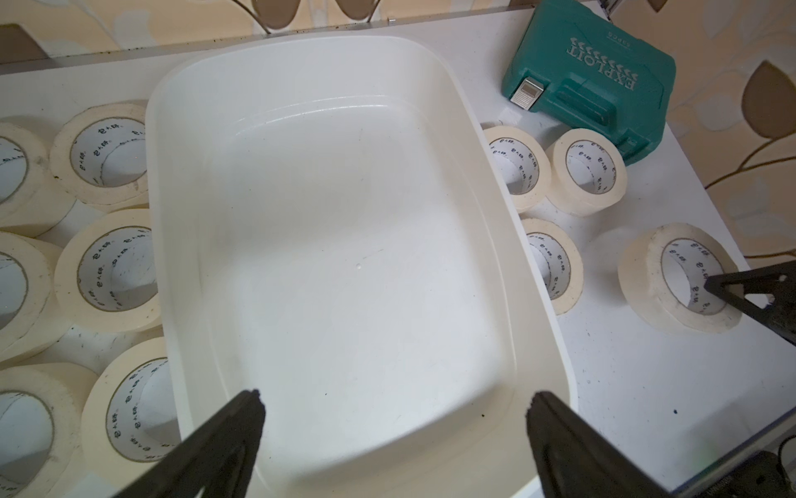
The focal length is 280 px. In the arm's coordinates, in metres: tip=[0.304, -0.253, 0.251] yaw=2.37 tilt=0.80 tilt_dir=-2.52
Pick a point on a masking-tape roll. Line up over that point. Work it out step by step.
Masking-tape roll: pixel (98, 154)
Spot straight below the gripper: (359, 362)
Offset right in the image ~ -0.308 m
Offset up in the image ~ 0.212 m
Image right, in the arm's axes = (cos(yaw), sin(yaw)) = (cos(2.37), sin(2.37)) = (-0.717, 0.697)
Image up, in the arm's axes = (-sin(yaw), cos(yaw)) = (-0.697, -0.717)
Move = offset right * image right + offset up * image up = -0.308 * (-0.717, 0.697) + 0.212 * (-0.697, -0.717) = (0.073, -0.367) m
Target = tip + move = (0.304, -0.253) + (0.073, -0.367) = (0.377, -0.620) m
Length of the move = sqrt(0.073**2 + (-0.367)**2) = 0.374 m
Lined up to begin with (within 0.02 m)? 0.374 >= 0.02, so no
